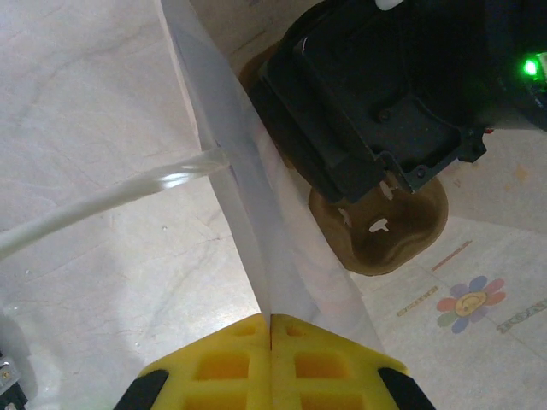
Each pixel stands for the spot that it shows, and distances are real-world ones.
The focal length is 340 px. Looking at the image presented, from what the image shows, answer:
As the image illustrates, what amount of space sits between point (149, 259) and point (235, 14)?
0.254m

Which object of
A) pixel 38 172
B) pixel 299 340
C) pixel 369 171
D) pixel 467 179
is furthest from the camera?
pixel 467 179

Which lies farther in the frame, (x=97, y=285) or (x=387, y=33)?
(x=97, y=285)

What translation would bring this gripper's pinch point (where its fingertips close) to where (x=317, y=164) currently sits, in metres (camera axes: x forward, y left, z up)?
(0.045, -0.019, 0.052)

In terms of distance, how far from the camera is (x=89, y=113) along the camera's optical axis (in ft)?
1.039

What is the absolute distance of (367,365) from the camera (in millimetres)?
65

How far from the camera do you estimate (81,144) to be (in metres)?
0.318

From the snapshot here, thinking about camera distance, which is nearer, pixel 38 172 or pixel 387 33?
pixel 387 33

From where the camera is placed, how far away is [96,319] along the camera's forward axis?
13.07 inches

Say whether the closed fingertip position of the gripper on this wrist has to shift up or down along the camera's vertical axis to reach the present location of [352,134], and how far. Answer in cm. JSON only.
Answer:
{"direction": "up", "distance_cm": 5.8}

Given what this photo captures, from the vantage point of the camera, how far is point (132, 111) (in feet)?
1.053

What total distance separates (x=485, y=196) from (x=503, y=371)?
7.84 inches

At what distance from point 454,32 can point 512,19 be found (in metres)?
0.014

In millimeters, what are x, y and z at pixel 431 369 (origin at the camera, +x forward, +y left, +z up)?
(366, -179, -180)

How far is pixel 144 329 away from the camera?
338 mm

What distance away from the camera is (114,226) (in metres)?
0.327

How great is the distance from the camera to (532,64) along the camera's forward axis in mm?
70

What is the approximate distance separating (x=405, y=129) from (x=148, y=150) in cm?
27.4

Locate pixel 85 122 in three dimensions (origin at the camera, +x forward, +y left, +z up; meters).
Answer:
(0.317, 0.174, 0.080)

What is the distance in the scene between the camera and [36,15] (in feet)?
1.002

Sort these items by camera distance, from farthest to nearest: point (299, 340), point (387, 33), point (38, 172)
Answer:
point (38, 172) → point (387, 33) → point (299, 340)

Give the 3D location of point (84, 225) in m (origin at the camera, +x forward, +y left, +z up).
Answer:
(0.324, 0.179, -0.019)

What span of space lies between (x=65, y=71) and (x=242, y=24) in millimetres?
173

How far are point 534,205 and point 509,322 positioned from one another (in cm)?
13.2

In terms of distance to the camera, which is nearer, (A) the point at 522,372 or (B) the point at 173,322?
(B) the point at 173,322

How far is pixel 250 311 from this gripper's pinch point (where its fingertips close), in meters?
0.267

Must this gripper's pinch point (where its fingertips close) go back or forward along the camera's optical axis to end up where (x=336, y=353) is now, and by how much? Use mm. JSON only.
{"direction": "back", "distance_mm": 23}
